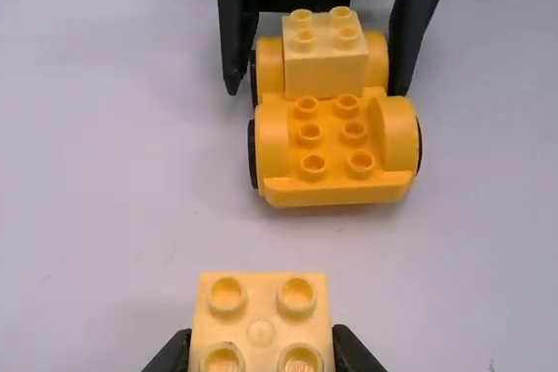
Q: Tell me if the mounted block would slide into a 2 cm opening without touching the sides. Reply YES or NO.
A: NO
